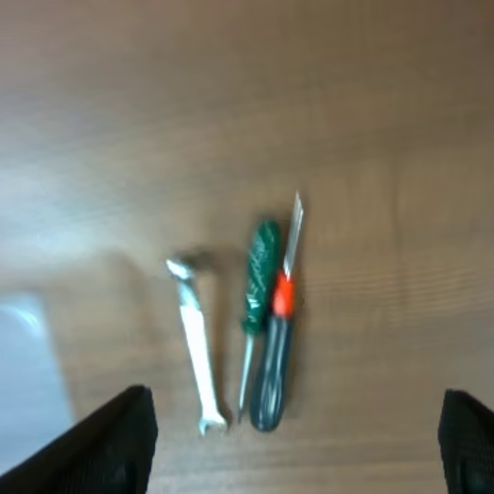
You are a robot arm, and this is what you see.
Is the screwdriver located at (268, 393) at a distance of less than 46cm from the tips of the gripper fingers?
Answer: yes
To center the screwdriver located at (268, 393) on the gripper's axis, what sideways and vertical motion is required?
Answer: left by 1.9cm / down by 13.5cm
